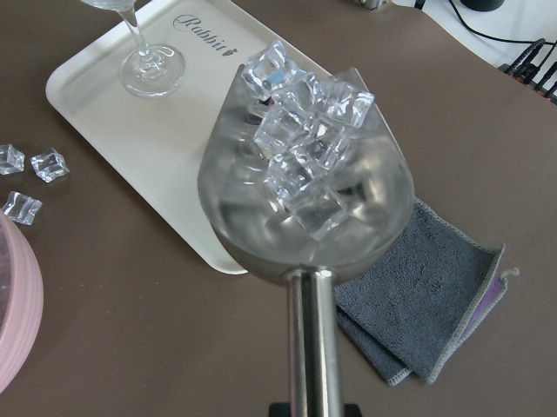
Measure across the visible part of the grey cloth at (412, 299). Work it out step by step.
Actual size ≈ 13.8 cm
Endpoints: (366, 357), (465, 235)
Size in pixels = sqrt((465 - 366)^2 + (357 - 235)^2) = 157 px
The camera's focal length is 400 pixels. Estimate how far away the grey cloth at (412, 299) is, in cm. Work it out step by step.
Distance = focal length * actual size / size in pixels = 400 * 13.8 / 157 = 35.2 cm
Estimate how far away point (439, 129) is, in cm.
39.8
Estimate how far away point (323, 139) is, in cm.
15.5
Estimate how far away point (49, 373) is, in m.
0.327
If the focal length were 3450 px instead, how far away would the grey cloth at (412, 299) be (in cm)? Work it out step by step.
Distance = focal length * actual size / size in pixels = 3450 * 13.8 / 157 = 303.2 cm
